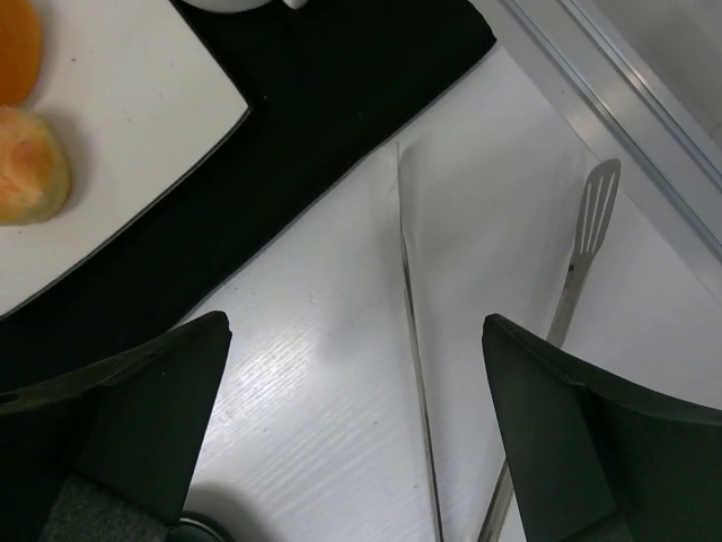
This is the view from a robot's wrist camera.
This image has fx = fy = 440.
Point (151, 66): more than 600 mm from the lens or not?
nope
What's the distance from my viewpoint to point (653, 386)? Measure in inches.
10.5 in
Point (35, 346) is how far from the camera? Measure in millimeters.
270 mm
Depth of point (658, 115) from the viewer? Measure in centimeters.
27.3 cm
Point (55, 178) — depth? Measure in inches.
10.1 in
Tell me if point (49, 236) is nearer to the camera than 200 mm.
nope
